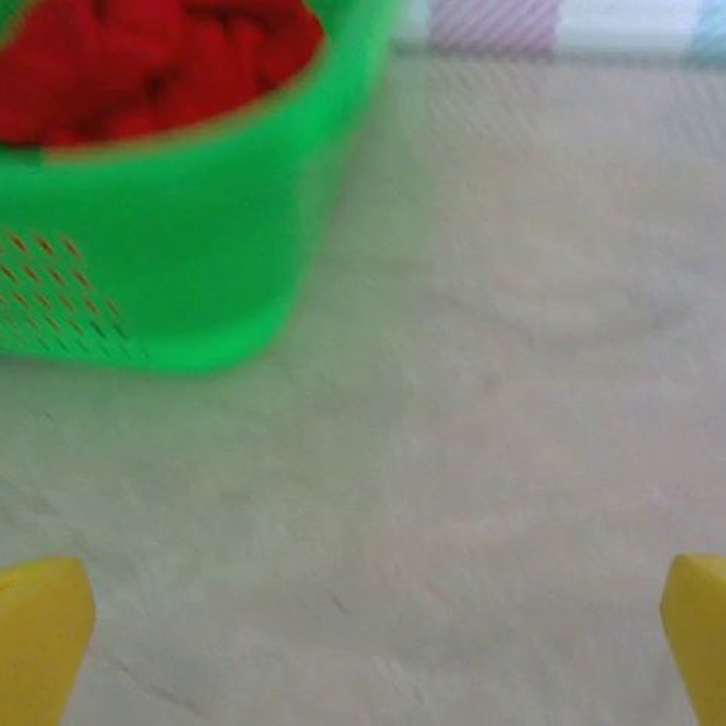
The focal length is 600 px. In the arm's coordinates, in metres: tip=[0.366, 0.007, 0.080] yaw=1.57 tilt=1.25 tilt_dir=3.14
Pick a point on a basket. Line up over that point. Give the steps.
Basket: at (124, 226)
Where the gripper would land: (376, 705)
Gap right in the picture ≈ -0.052 m
Gap up in the picture ≈ 0.066 m
Picture right, in the arm's axes = (cos(yaw), sin(yaw)) = (cos(1.57), sin(1.57)) = (0.001, 1.000)
Picture up, in the arm's axes = (-sin(yaw), cos(yaw)) = (-1.000, 0.001)
Move = gap right × picture right + gap up × picture up = -0.052 × (0.001, 1.000) + 0.066 × (-1.000, 0.001) = (-0.066, -0.052) m
Target = tip + move = (0.366, 0.007) + (-0.066, -0.052) = (0.300, -0.045) m
Length of the move = √((-0.066)² + (-0.052)²) = 0.084 m
Lined up to begin with (within 0.02 m)? 0.084 ≥ 0.02, so no
